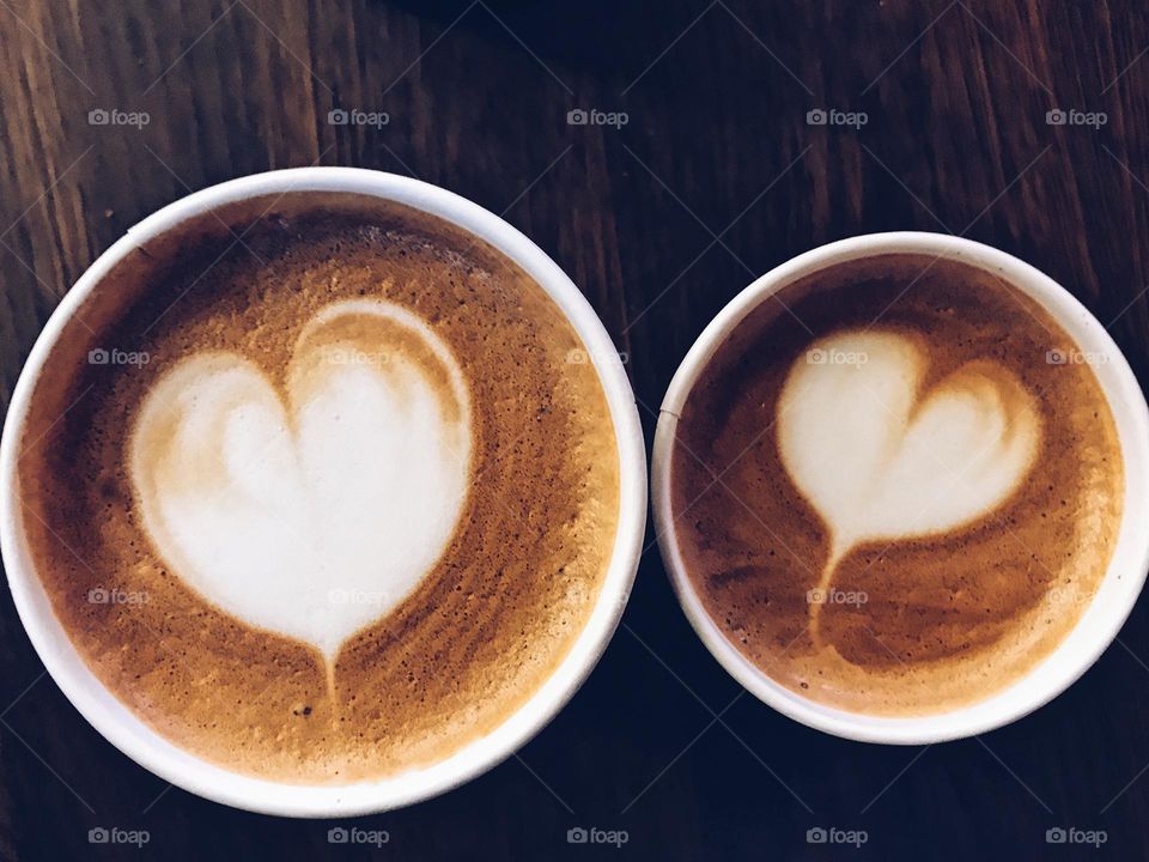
The latte art heart at (308, 473) has a depth from the camera of 14.6 cm.
From the lens, the spot at pixel (735, 545) is about 15.1 cm away.
Seen from the camera, the spot at pixel (620, 4) lies at a depth of 15.4 cm.
From where the picture was taken, the spot at pixel (138, 196) is about 15.3 cm away.
The spot at pixel (480, 92) has a depth from the camera of 15.4 cm.
